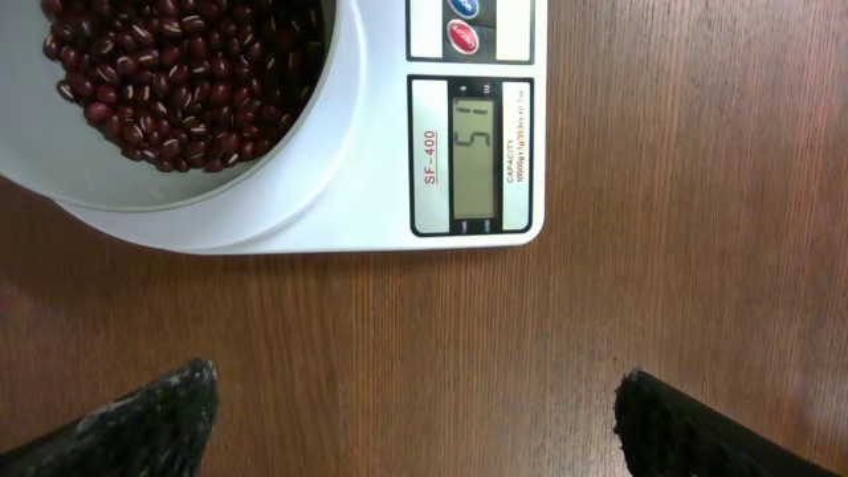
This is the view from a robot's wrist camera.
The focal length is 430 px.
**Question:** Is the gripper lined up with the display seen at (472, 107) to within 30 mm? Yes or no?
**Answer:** no

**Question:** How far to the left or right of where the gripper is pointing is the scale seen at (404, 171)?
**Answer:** left: 8 mm

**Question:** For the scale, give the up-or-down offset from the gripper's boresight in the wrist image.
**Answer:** up: 17 mm

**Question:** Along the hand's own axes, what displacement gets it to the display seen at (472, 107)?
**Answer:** right: 21 mm; up: 41 mm; forward: 122 mm

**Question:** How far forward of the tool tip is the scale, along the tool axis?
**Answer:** 108 mm

